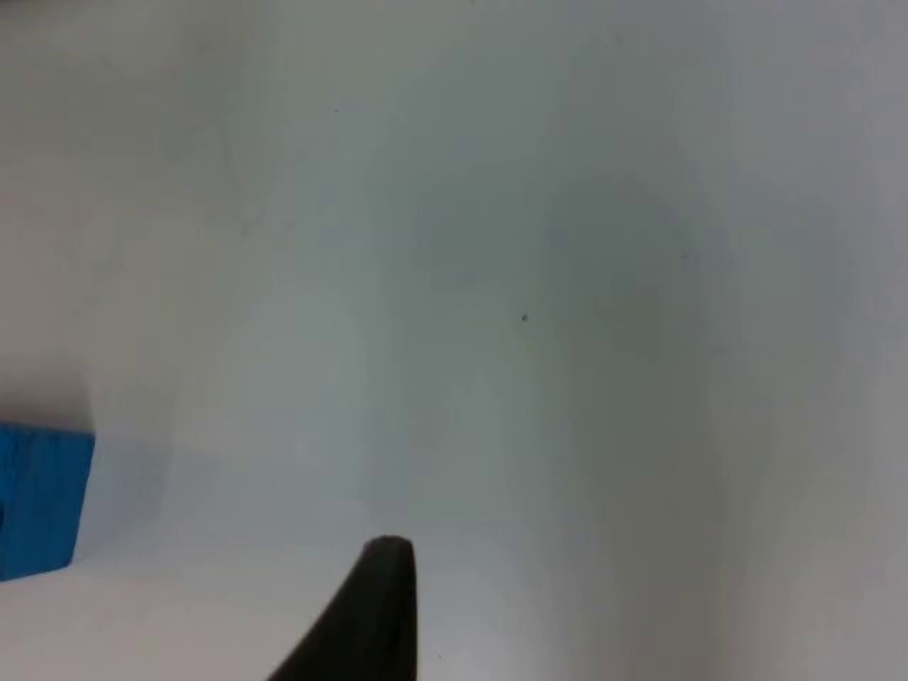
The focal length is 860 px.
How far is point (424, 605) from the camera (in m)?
0.317
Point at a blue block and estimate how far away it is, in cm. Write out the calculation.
Location: (46, 464)
Edges: (47, 430), (47, 571)
Size in pixels = 571 - 430 = 141 px
Actual size ~ 5.1 cm
Distance = focal length * actual size / size in pixels = 860 * 5.1 / 141 = 31.1 cm
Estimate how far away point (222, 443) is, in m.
0.330
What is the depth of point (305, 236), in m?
0.342
